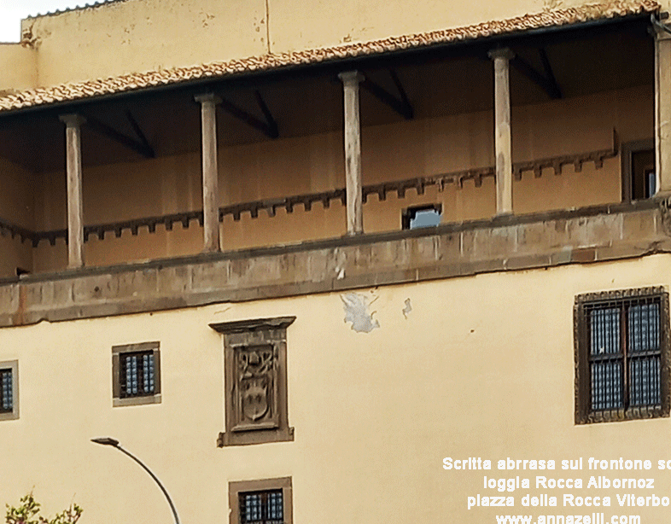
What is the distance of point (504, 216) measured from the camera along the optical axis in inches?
1635

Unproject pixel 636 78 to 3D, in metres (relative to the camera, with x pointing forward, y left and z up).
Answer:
(44.35, -5.56, 3.40)

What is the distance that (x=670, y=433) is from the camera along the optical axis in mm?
39161

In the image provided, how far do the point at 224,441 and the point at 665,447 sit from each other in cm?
804

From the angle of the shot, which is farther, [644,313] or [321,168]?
[321,168]

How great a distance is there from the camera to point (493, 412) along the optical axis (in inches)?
1593

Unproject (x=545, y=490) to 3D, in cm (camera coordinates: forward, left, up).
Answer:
(3990, -348, -379)

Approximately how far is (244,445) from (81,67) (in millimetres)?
11449

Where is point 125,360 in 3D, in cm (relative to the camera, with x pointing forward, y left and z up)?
(4379, 384, -180)

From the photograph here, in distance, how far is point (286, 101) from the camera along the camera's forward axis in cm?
4593

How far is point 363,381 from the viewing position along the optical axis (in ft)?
137

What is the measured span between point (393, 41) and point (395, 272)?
168 inches

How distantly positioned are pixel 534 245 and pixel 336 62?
5.16 meters

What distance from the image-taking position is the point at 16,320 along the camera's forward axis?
45010mm

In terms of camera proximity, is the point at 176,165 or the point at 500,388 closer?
the point at 500,388

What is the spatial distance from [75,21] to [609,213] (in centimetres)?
1491

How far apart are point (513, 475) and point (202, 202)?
10415 millimetres

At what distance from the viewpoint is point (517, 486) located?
40.1 meters

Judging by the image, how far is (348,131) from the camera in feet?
142

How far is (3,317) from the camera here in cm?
4516
